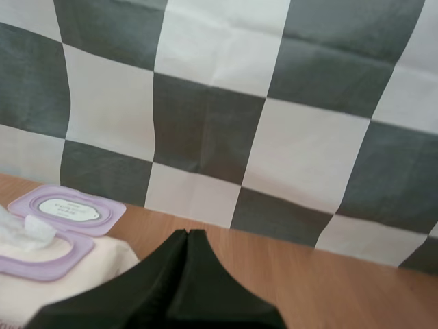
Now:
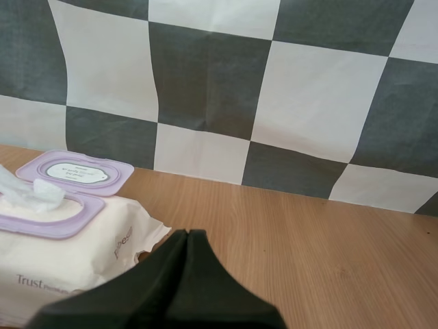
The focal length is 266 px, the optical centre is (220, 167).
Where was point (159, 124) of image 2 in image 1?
[154, 164]
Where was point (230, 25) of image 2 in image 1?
[229, 81]
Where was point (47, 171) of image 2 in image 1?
[39, 206]
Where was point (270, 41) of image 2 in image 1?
[264, 98]
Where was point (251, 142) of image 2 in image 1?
[242, 187]
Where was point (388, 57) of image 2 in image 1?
[370, 120]
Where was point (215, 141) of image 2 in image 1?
[207, 184]
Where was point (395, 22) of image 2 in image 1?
[375, 91]
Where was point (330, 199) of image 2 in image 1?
[316, 247]
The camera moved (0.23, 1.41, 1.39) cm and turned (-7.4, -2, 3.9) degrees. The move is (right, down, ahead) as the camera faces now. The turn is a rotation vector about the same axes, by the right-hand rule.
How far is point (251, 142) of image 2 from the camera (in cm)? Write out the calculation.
Match in image 1: (242, 187)
Lens distortion: small
Without the rotation = (242, 187) rotated by (7.4, 2, -3.9) degrees = (252, 151)
Disparity in y = 151 - 142 = 9 px, too small to triangulate
Depth by eye ≈ 42.9 cm
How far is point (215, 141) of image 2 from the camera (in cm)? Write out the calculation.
Match in image 1: (207, 184)
Lens distortion: small
Without the rotation = (207, 184) rotated by (7.4, 2, -3.9) degrees = (216, 150)
Disparity in y = 150 - 141 = 9 px, too small to triangulate
Depth by eye ≈ 43.8 cm
